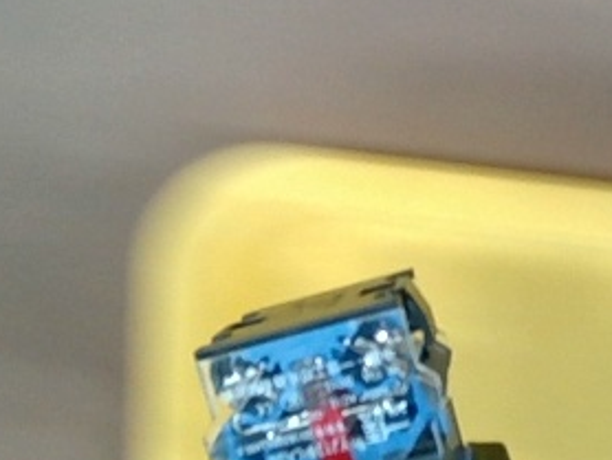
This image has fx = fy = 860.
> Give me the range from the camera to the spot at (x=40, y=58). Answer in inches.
About 9.2 in
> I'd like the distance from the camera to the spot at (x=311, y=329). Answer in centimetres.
About 13.9 cm
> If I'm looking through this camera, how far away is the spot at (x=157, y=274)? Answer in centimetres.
About 24.8 cm
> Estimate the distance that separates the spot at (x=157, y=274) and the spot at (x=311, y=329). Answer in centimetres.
About 11.7 cm
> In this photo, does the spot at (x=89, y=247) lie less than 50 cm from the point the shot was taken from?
Yes
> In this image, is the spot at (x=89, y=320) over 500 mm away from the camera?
No
